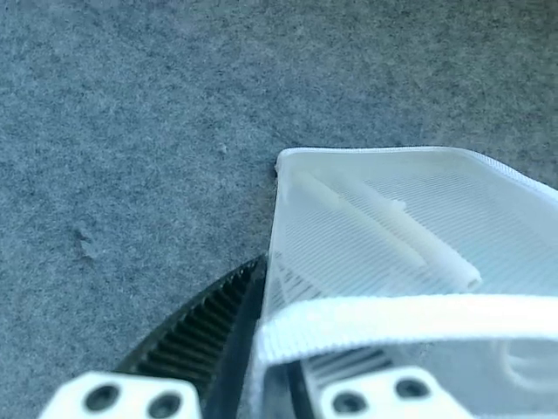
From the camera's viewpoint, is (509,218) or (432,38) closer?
(509,218)

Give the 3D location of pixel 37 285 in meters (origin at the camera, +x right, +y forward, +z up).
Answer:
(-0.156, 0.257, -0.051)

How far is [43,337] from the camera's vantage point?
0.819 ft

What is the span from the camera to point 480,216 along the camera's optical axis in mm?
256

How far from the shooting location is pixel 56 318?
25.3 cm

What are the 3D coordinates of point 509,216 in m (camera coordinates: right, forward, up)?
(0.150, 0.255, -0.006)

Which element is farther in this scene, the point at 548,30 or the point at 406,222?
the point at 548,30

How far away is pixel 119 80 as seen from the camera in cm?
28.9

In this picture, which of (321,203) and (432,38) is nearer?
(321,203)

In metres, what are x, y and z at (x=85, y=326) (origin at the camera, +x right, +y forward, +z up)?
(-0.122, 0.252, -0.076)

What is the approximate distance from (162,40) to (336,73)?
0.133 meters

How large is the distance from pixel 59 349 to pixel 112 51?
21.0 cm

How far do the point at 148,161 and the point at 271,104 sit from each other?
98 millimetres

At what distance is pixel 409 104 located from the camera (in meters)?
0.295

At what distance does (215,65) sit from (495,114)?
0.213 meters

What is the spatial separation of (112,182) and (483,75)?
0.940 ft

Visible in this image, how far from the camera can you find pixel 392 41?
30.5cm

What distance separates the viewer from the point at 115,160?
276 millimetres

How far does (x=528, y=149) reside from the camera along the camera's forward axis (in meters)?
0.291

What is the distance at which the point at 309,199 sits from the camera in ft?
0.839

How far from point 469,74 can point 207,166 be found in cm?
21.1
